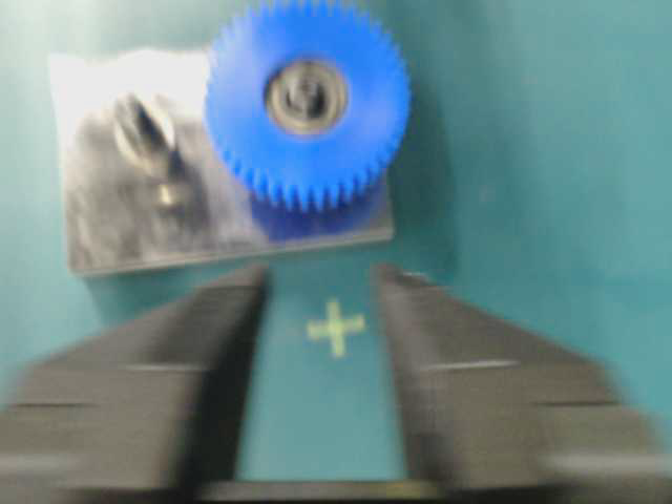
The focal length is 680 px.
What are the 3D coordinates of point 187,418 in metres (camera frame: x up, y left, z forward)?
(-0.024, 0.022, 0.105)

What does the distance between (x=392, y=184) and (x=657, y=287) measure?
141 mm

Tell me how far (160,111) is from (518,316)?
252 mm

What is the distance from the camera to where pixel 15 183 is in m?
0.330

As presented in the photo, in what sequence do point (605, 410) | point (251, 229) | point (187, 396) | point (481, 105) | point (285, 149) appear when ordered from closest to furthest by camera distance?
point (605, 410), point (187, 396), point (285, 149), point (251, 229), point (481, 105)

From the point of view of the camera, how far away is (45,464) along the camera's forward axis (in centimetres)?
7.9

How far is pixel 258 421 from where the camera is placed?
0.316 metres

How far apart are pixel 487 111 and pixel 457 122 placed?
17 millimetres

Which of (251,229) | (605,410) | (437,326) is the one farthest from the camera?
(251,229)

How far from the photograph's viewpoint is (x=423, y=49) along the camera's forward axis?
356mm

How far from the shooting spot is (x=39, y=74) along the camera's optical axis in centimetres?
34.1

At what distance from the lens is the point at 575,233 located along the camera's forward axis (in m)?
0.341

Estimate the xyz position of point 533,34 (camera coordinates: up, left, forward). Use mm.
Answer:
(121, -107, 361)

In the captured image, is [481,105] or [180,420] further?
[481,105]

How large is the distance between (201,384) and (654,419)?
2.62 inches

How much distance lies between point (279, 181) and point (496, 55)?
0.162 meters

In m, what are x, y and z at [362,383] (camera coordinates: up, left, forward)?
(-0.057, -0.015, 0.321)

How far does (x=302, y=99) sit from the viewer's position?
27.2 cm

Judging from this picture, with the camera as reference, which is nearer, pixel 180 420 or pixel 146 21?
pixel 180 420

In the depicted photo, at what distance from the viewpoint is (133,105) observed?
27.3cm

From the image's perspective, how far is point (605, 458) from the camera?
79 millimetres

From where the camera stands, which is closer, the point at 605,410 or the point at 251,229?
the point at 605,410

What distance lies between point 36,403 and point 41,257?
26.6cm
